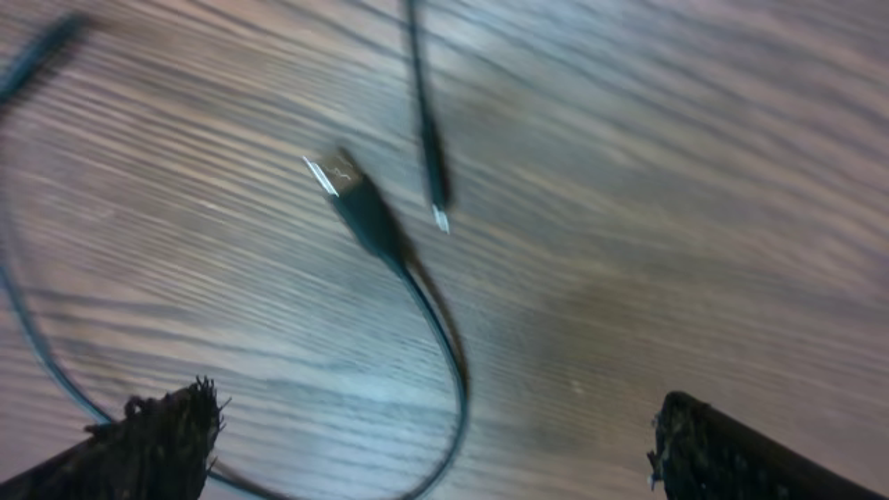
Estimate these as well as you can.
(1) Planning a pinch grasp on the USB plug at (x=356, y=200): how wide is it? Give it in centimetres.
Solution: Around 1.6 cm across.
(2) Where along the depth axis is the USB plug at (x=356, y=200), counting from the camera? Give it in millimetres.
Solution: Somewhere near 159 mm.
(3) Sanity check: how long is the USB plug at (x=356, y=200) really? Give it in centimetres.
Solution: Roughly 4.9 cm at its longest.
